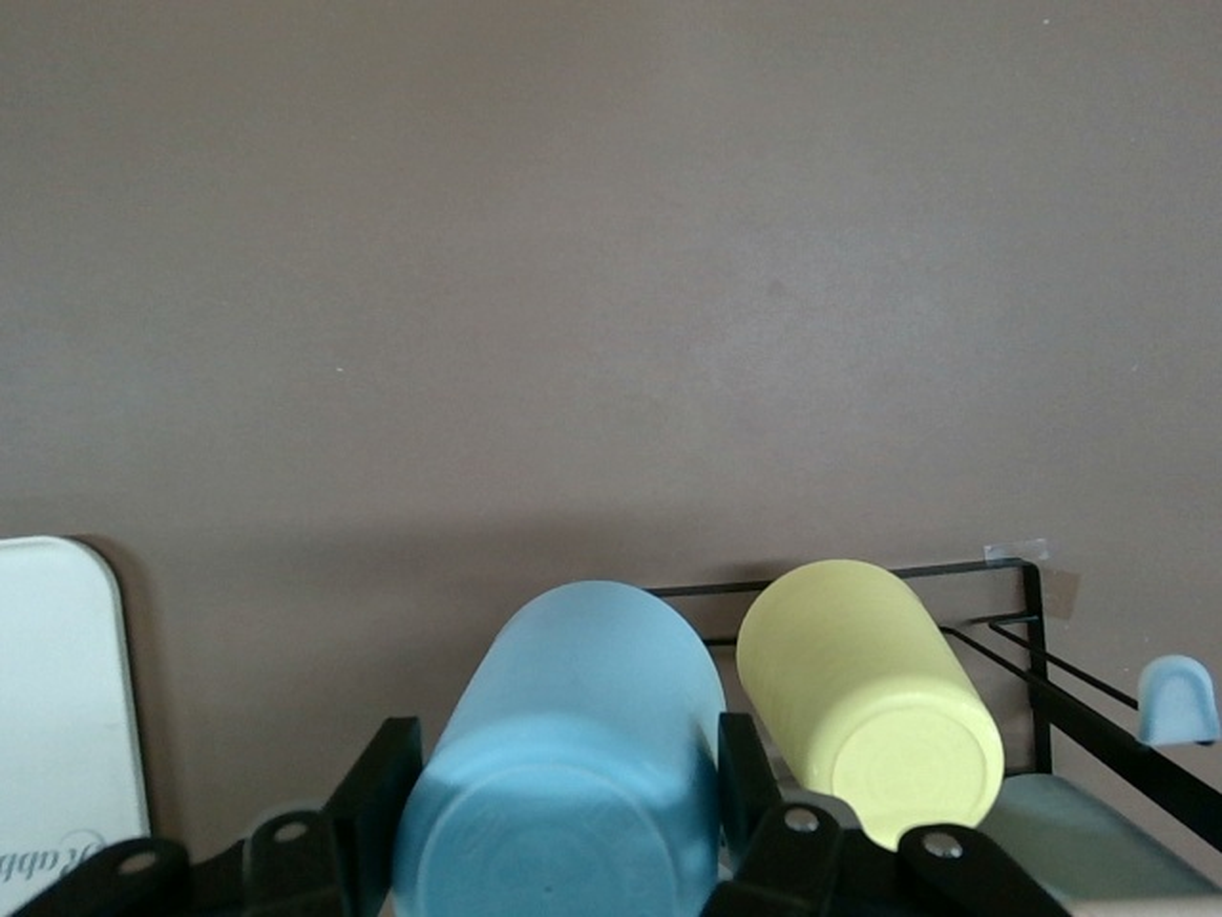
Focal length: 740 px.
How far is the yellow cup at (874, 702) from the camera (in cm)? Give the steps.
Actual size ~ 6.0 cm
Opposite edges: (786, 758), (951, 655)
Apparent size = sqrt((951 - 786)**2 + (758 - 655)**2) = 195 px
Depth = focal length * actual size / apparent size = 740 * 6.0 / 195 = 22.8 cm
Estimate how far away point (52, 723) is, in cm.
38.3
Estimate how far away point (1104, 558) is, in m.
0.362
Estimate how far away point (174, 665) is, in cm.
38.2
